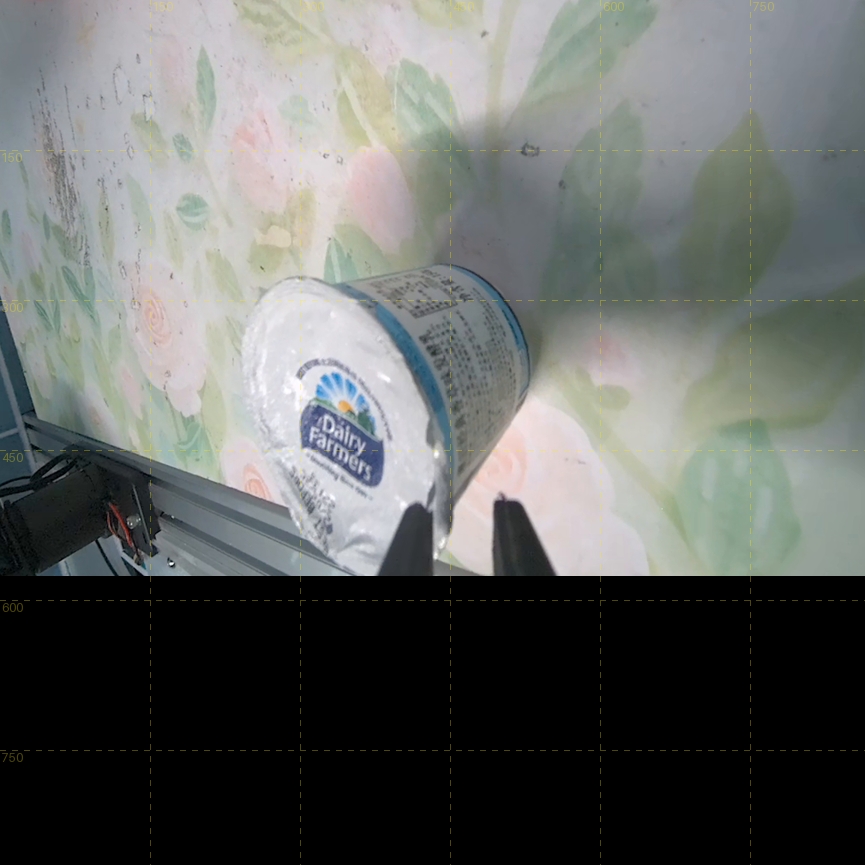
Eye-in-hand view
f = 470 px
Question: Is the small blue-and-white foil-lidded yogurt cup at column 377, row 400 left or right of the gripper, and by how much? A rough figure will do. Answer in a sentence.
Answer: The left/right displacement of the small blue-and-white foil-lidded yogurt cup at column 377, row 400 relative to the tool tip is 18 mm left.

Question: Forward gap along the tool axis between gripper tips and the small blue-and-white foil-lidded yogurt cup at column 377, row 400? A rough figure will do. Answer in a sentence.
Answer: Along the gripper's pointing direction, the small blue-and-white foil-lidded yogurt cup at column 377, row 400 lies ahead of the fingertips by 18 mm.

